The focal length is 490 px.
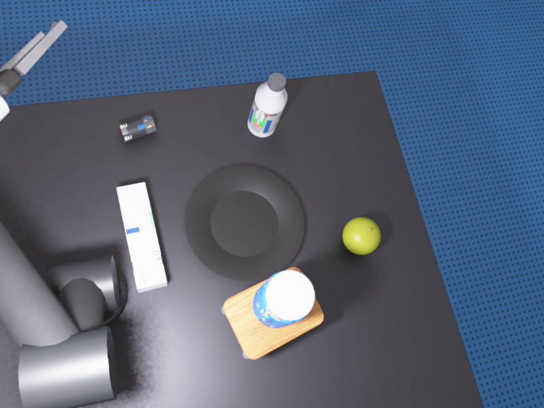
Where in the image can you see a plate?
(244, 223)

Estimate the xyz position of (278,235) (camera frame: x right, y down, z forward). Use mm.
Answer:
(12, 59, 913)

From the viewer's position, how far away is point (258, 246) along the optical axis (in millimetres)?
900

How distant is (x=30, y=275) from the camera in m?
0.585

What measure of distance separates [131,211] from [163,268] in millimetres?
114

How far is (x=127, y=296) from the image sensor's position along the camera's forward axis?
2.712 feet

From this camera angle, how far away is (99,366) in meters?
0.539

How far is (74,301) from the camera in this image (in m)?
0.642

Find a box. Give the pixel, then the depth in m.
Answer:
(141,237), 0.830 m

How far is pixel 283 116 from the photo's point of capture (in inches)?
39.39

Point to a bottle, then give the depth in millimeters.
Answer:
[268, 106], 868 millimeters

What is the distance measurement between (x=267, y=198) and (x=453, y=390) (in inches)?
19.17

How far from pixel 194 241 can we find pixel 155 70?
1.131 m

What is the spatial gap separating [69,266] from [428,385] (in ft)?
2.115

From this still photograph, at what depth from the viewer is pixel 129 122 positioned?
0.903m

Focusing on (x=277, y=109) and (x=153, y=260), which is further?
(x=277, y=109)

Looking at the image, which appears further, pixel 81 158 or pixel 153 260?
pixel 81 158

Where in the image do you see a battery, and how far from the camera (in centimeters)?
[137, 128], 90.0 centimeters

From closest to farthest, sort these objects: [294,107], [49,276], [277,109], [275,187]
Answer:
[49,276] < [277,109] < [275,187] < [294,107]

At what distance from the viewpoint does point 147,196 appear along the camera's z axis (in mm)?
855

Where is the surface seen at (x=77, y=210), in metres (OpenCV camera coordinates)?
(-0.342, 0.011, 0.864)
